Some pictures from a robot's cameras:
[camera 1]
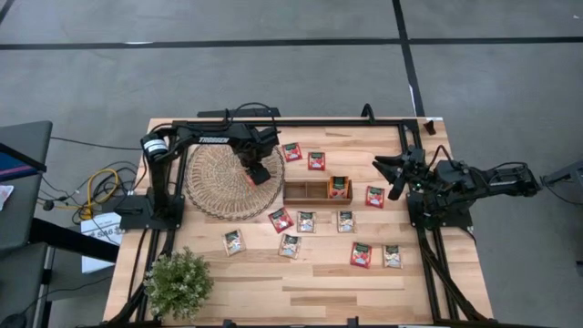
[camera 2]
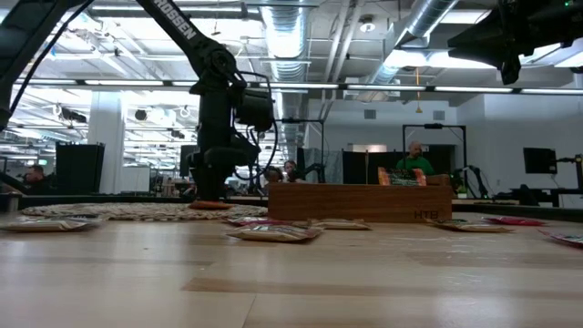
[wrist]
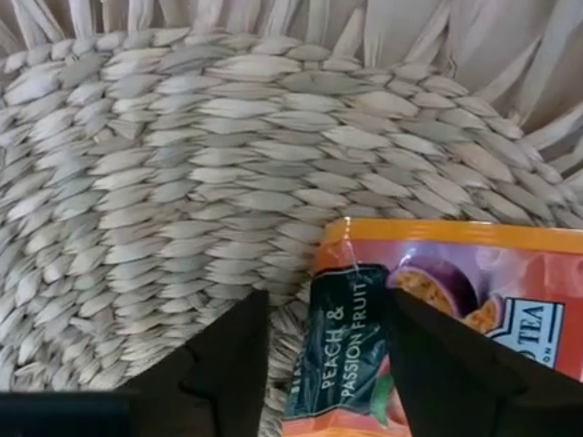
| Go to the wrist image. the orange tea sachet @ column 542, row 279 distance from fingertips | 5.0cm |
